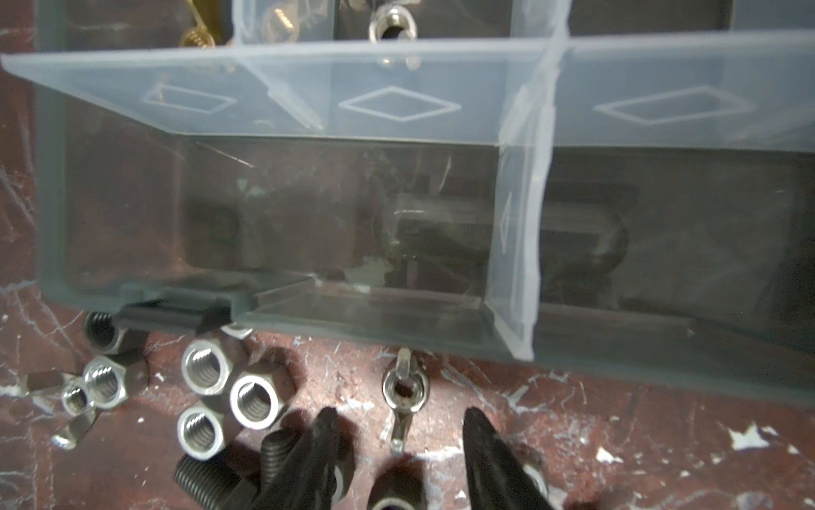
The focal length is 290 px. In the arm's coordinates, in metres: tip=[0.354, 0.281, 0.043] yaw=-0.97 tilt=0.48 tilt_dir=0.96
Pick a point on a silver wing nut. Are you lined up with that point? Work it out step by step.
Silver wing nut: pixel (401, 388)
Where the gripper would land: (406, 377)
Error right in the picture: about -0.003 m
Error up in the picture: about -0.004 m
Picture right, in the arm's axes = (cos(yaw), sin(yaw)) = (cos(-0.97), sin(-0.97)) = (0.565, -0.825)
Picture up, in the arm's axes = (-sin(yaw), cos(yaw)) = (0.825, 0.565)
Move = error right * picture right + error up * picture up = -0.003 * (0.565, -0.825) + (-0.004) * (0.825, 0.565) = (-0.005, 0.000) m
Target = tip + move = (0.354, 0.281) + (-0.005, 0.000) = (0.349, 0.281) m
Distance to move = sqrt((-0.005)^2 + 0.000^2) = 0.005 m
Lined up (within 0.02 m)? 0.005 < 0.02, so yes
